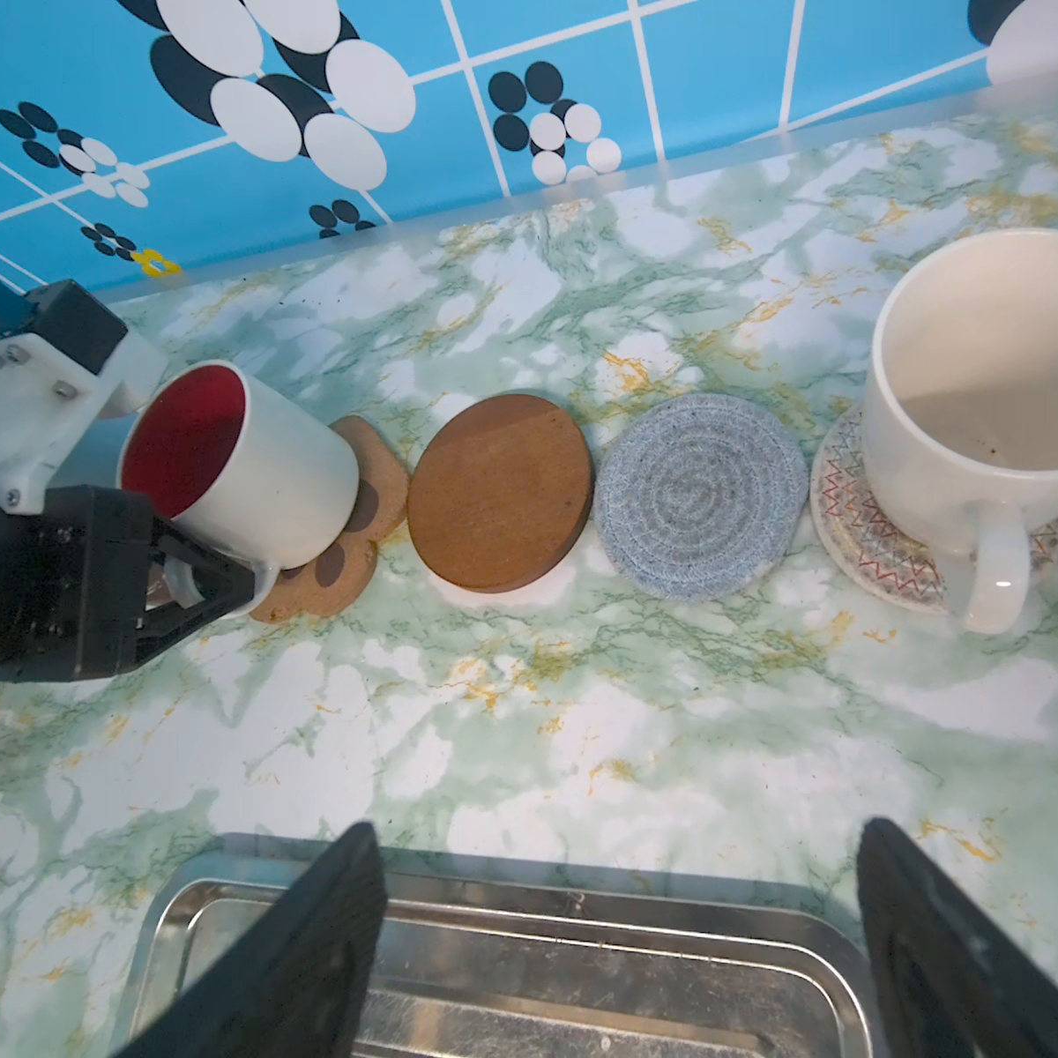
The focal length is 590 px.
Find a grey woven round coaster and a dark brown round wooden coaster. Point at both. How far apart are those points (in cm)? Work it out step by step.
Grey woven round coaster: pixel (699, 495), depth ≈ 30.1 cm
Dark brown round wooden coaster: pixel (501, 490), depth ≈ 32.9 cm
Difference across the image ≈ 10.5 cm
Depth difference = 32.9 − 30.1 = 2.8 cm
Straight-line distance = √(difference across the image² + depth difference²) = √(10.5² + 2.8²) = 10.9 cm
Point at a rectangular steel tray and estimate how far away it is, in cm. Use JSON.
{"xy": [549, 962], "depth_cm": 25.0}
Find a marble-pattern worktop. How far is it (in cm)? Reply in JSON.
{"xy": [549, 715], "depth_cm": 28.9}
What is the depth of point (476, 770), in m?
0.289
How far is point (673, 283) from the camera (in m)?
0.362
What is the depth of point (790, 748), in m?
0.257
